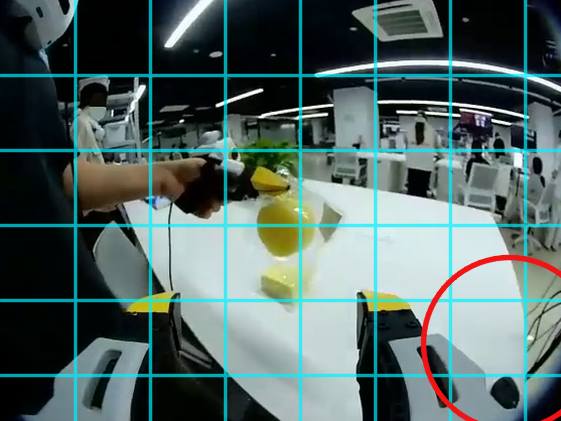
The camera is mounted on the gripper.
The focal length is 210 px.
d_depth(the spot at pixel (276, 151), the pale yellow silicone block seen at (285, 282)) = 0.578 metres.
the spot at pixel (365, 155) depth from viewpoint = 3.176 metres.
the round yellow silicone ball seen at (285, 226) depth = 0.269 metres.
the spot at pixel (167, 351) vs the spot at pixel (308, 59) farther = The spot at pixel (308, 59).
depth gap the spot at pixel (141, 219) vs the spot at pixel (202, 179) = 0.605 metres.
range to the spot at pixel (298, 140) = 5.627 metres.
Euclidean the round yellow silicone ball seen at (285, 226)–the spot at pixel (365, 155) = 3.336 metres.
